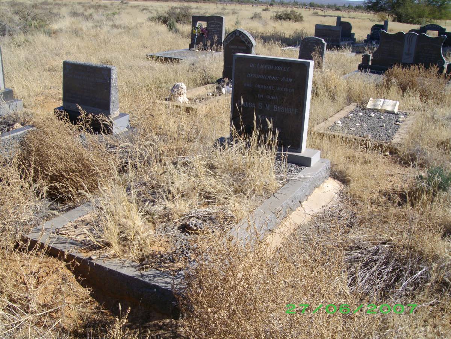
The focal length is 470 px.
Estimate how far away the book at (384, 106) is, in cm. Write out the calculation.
Opposite edges: (367, 102), (398, 107)
Actual span ≈ 42.0 cm
Span in pixels = √((398 - 367)² + (107 - 102)²) = 31 px
Depth = focal length × actual span / span in pixels = 470 × 42.0 / 31 = 636.8 cm
